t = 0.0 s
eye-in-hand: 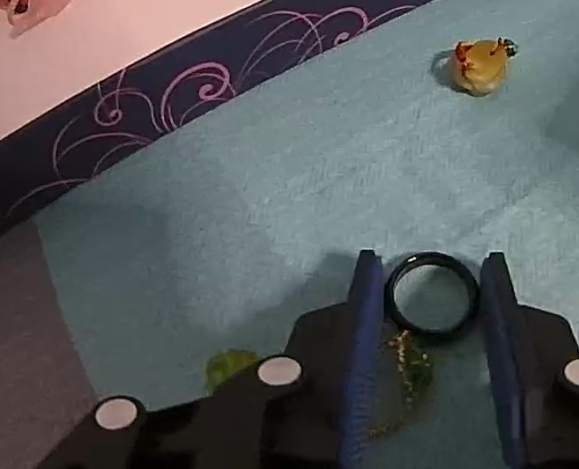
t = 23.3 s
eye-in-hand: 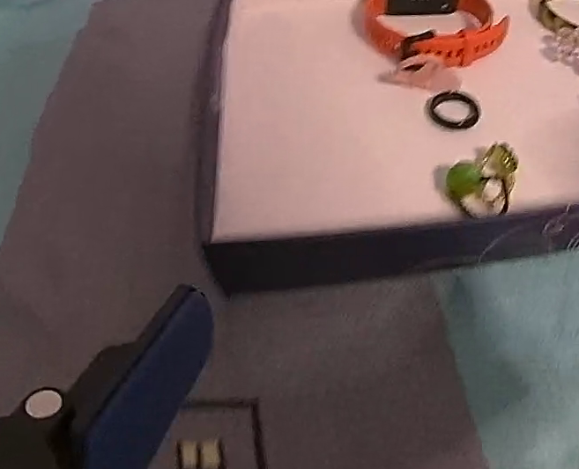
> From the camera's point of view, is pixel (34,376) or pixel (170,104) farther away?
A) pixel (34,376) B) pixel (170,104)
B
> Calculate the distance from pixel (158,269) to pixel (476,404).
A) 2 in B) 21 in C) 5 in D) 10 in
C
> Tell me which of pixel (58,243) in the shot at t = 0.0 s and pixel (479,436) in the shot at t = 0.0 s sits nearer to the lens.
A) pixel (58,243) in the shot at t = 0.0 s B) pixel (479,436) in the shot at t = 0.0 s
B
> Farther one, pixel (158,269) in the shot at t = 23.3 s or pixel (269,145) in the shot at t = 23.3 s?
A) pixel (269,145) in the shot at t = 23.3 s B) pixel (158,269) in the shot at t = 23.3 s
A
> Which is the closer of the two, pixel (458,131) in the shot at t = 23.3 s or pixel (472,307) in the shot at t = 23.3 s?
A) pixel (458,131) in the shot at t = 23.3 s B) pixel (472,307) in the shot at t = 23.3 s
B
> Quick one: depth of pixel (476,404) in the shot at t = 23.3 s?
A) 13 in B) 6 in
B
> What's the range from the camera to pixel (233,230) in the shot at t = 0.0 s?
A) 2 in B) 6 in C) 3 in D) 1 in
B
